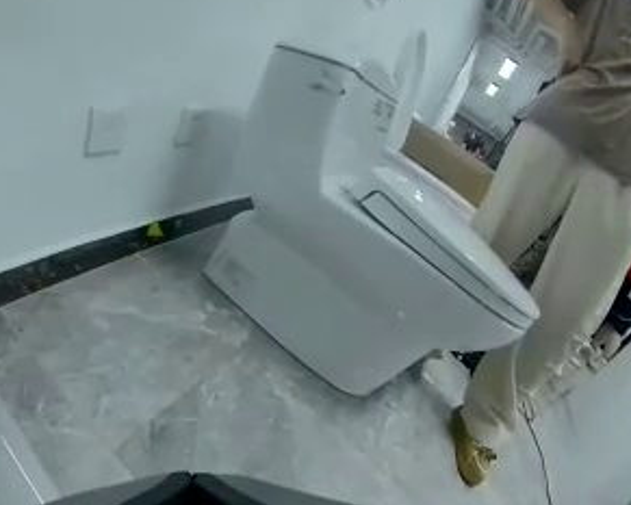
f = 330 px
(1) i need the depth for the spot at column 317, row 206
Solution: 0.664 m
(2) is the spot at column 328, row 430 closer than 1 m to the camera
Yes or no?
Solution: Yes
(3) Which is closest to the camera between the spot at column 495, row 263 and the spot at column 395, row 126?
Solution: The spot at column 495, row 263
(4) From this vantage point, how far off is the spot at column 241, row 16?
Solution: 0.677 m
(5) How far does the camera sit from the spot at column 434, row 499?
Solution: 0.702 m
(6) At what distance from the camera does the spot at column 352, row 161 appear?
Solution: 0.775 m
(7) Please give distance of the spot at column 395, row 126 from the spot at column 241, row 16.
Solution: 0.889 m
